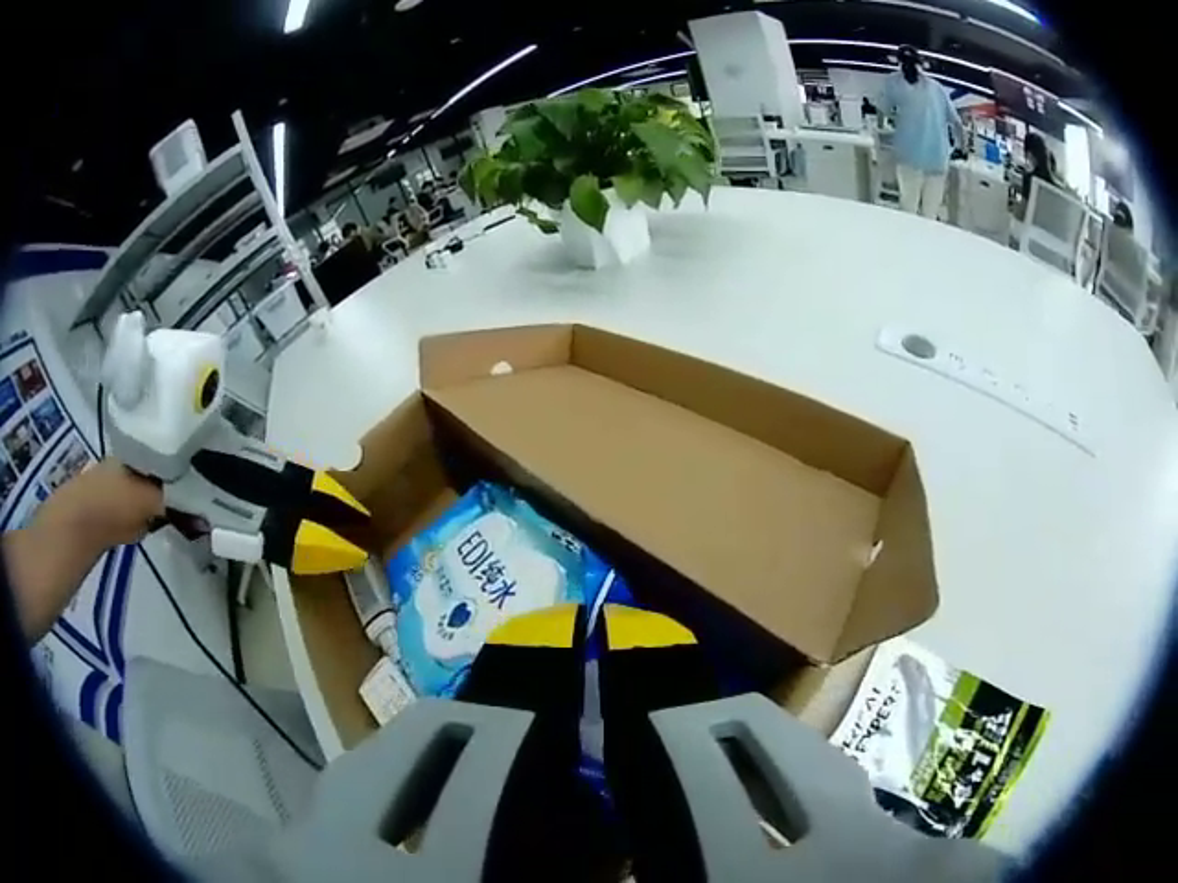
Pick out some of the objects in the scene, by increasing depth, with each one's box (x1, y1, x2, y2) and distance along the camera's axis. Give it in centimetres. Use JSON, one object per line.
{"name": "small white box", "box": [359, 657, 416, 727], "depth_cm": 13.7}
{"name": "brown cardboard box", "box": [293, 326, 937, 747], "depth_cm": 15.5}
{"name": "blue plastic package", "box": [387, 482, 633, 697], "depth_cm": 17.7}
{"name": "green potted plant", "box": [460, 88, 716, 269], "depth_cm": 41.6}
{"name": "small white box", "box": [254, 281, 307, 340], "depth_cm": 152.7}
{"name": "gray mesh chair", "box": [712, 116, 779, 180], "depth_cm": 220.8}
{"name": "gray mesh chair", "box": [381, 235, 409, 269], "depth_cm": 439.4}

